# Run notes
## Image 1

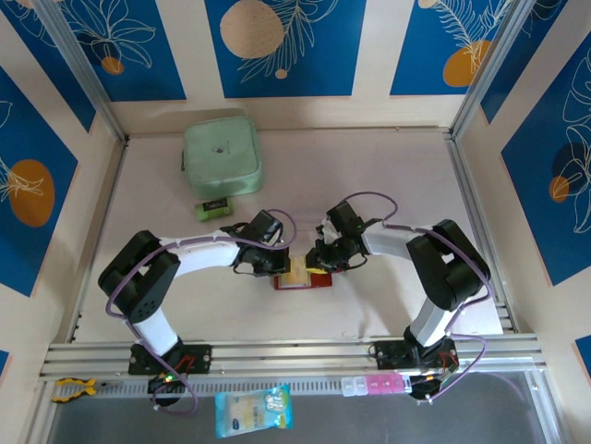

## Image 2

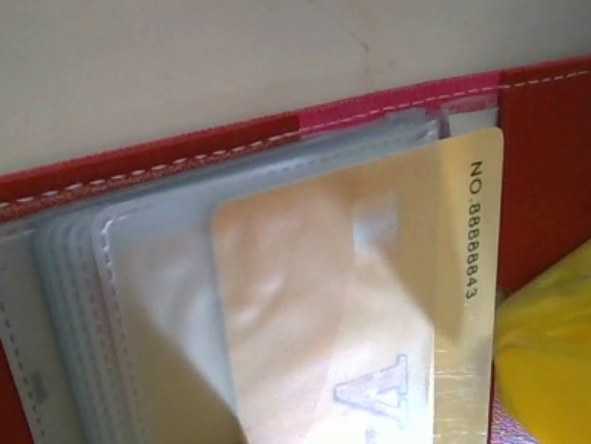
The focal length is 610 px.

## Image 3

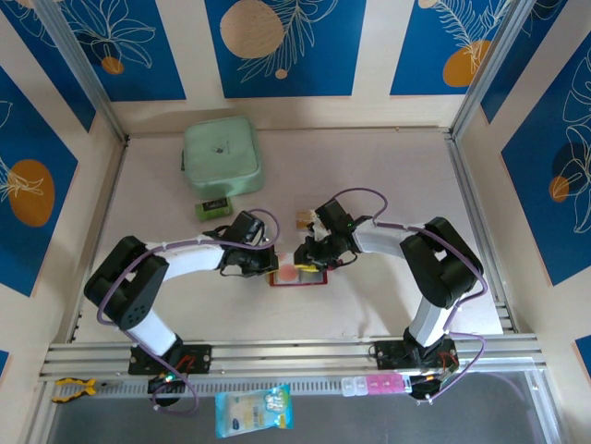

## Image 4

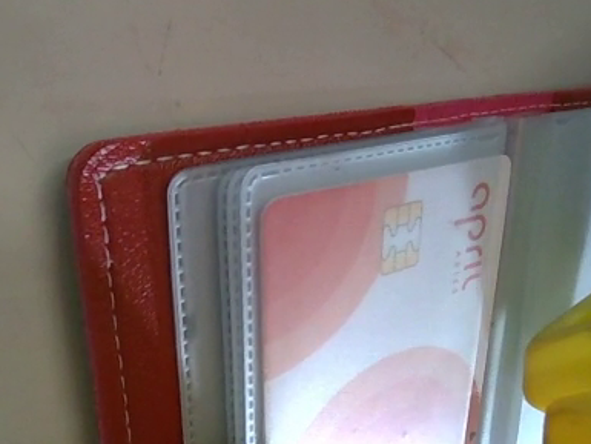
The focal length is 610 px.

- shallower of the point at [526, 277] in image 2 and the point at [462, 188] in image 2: the point at [462, 188] in image 2
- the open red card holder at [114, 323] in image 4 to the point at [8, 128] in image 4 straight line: 2.7 cm
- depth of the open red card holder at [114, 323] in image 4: 7.5 cm
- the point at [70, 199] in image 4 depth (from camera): 7.1 cm
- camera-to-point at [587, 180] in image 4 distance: 13.9 cm
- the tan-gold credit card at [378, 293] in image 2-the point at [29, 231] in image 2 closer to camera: the point at [29, 231] in image 2
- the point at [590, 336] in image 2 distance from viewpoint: 10.0 cm
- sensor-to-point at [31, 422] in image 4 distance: 7.7 cm
